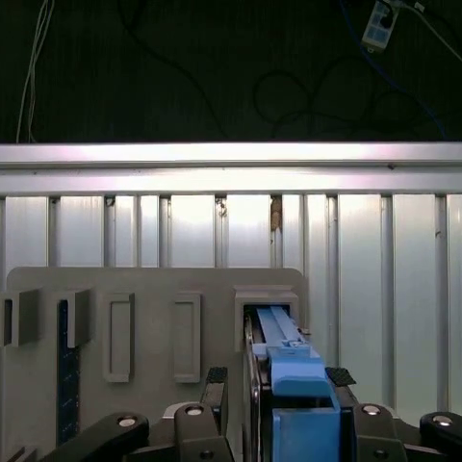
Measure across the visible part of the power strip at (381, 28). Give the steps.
Actual size ≈ 7.3 cm
Edges: (368, 24), (391, 32)
Size in the image = √((391 - 368)² + (32 - 24)²) = 24 px
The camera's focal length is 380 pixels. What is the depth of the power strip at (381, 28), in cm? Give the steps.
Distance from the camera = focal length · actual size / size in the image = 380 · 7.3 / 24 = 115.6 cm
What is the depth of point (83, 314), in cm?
25.1
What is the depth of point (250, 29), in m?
1.115
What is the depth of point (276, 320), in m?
0.193
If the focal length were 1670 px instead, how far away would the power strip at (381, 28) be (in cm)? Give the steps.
Distance from the camera = focal length · actual size / size in the image = 1670 · 7.3 / 24 = 508.0 cm
